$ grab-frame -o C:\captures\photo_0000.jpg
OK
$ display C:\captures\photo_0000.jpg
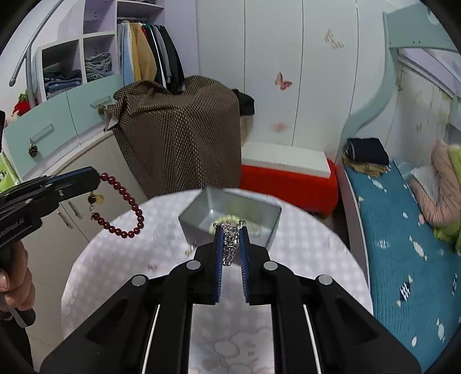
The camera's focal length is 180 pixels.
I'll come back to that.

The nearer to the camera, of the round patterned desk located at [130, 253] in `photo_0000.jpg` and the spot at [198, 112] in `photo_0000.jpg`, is the round patterned desk located at [130, 253] in `photo_0000.jpg`.
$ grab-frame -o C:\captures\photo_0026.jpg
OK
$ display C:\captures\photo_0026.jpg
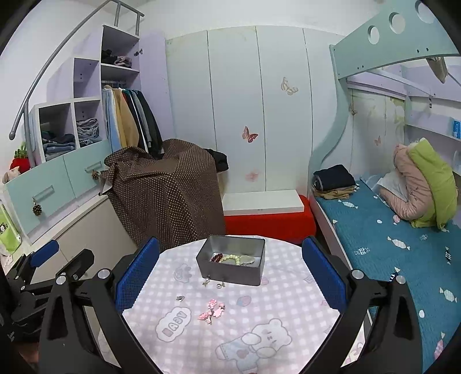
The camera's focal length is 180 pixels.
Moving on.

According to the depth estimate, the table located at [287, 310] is 27.7 cm from the camera.
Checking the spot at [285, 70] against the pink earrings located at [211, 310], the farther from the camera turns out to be the spot at [285, 70].
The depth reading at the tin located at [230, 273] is 35.2 cm.
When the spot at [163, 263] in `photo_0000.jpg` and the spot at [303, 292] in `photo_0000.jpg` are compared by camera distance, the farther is the spot at [163, 263] in `photo_0000.jpg`.
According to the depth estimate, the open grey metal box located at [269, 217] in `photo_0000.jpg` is 30.3 cm from the camera.
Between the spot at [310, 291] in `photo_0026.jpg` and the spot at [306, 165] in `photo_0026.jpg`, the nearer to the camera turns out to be the spot at [310, 291] in `photo_0026.jpg`.
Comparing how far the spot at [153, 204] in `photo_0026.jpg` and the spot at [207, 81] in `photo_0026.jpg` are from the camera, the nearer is the spot at [153, 204] in `photo_0026.jpg`.
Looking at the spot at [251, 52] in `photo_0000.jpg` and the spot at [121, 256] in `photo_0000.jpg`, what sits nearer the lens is the spot at [121, 256] in `photo_0000.jpg`.
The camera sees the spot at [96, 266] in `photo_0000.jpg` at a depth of 25.1 cm.
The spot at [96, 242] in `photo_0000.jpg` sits 29.5 cm from the camera.
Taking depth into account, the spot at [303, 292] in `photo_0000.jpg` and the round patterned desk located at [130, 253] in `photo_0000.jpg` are 32.3 cm apart.
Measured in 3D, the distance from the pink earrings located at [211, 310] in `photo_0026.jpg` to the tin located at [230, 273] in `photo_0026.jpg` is 9.3 cm.
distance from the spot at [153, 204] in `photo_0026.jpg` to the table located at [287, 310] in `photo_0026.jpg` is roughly 74.2 cm
